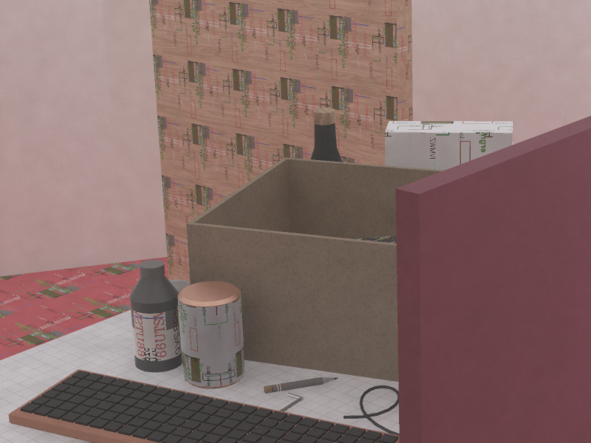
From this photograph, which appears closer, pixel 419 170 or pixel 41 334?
pixel 419 170

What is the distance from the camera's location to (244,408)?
1544 mm

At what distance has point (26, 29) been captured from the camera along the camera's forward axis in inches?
160.11

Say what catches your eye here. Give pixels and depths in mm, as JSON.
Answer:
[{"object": "hex key", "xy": [294, 402], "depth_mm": 1584}]

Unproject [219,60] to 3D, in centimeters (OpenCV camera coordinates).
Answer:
(-19.7, -41.9, 362.6)

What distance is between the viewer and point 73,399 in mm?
1583

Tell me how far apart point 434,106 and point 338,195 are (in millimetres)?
2583

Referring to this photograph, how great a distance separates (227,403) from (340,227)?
441 mm

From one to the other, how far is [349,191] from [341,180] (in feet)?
0.06

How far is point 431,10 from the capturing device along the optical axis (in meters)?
4.35

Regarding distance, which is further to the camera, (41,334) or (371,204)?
(41,334)

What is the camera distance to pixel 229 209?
177.4 centimetres

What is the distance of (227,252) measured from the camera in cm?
167.1

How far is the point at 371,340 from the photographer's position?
5.350ft

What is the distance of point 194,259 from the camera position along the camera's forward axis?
1692 mm

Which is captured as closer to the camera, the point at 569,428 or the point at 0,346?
the point at 569,428

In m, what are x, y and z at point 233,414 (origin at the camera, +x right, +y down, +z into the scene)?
(-0.069, 0.212, 1.531)

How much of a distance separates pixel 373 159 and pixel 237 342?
1.75 metres
